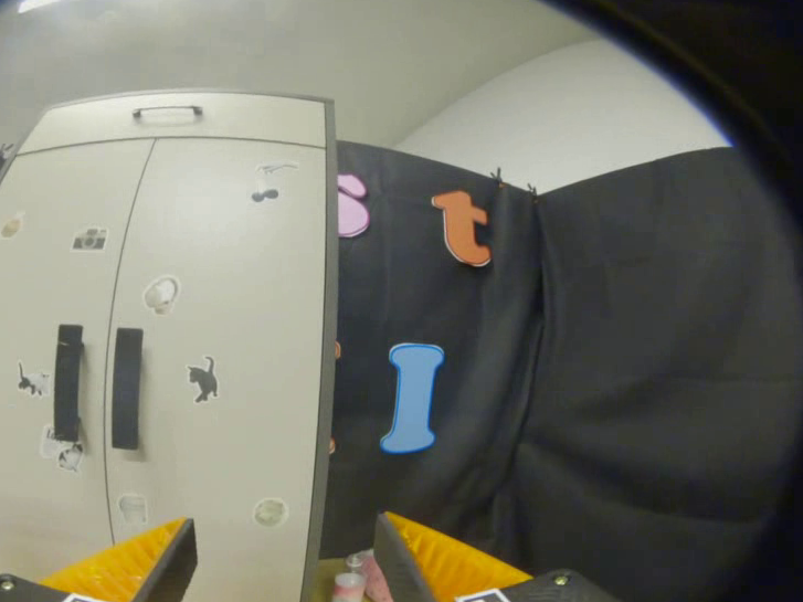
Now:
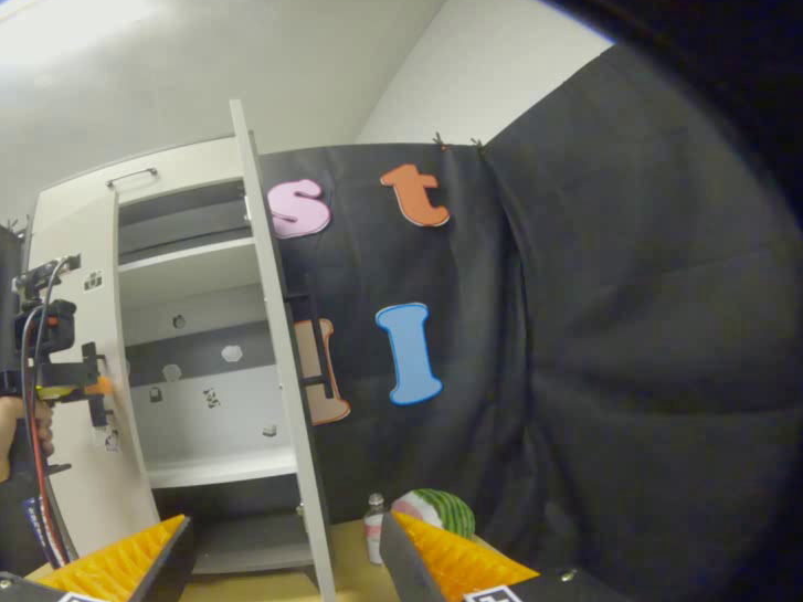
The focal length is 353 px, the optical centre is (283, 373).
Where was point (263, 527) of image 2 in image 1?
hidden
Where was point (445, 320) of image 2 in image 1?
[456, 371]
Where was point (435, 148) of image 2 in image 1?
[492, 183]
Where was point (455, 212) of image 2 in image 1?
[496, 257]
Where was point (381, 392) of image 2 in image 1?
[373, 435]
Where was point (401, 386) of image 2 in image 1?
[394, 432]
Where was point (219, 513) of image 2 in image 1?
hidden
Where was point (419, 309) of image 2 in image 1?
[435, 353]
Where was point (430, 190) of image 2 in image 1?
[478, 226]
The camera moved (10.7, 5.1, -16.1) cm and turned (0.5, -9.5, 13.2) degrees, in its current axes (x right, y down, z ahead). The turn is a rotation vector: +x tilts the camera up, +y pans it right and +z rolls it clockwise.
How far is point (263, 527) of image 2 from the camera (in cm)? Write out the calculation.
Same point in image 1: hidden, so can't triangulate
Depth ≈ 76.2 cm
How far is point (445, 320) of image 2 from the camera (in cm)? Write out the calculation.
Same point in image 1: (456, 371)
Lens distortion: too large to triangulate
Depth ≈ 91.2 cm
